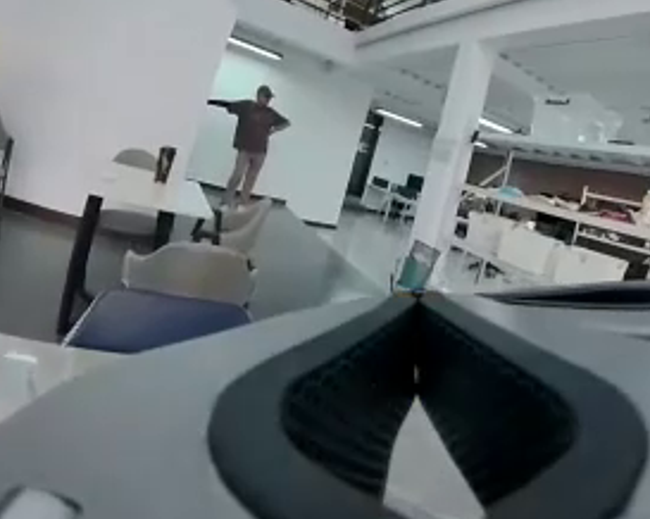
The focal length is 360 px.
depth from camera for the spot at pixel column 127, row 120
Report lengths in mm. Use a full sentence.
The spot at pixel column 127, row 120 appears at a camera distance of 2491mm.
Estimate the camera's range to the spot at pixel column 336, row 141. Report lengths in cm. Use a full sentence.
Along the camera's viewing axis, the spot at pixel column 336, row 141 is 569.4cm out.
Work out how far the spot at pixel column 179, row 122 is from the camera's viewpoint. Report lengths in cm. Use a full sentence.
In this image, the depth of the spot at pixel column 179, row 122 is roughly 265.3cm.
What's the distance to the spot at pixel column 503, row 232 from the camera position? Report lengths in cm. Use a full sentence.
The camera is separated from the spot at pixel column 503, row 232 by 215.1cm.
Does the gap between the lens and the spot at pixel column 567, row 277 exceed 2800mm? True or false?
false
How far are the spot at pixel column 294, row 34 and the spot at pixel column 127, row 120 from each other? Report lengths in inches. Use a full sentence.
The 3D distance between the spot at pixel column 294, row 34 and the spot at pixel column 127, row 120 comes to 98.8in.
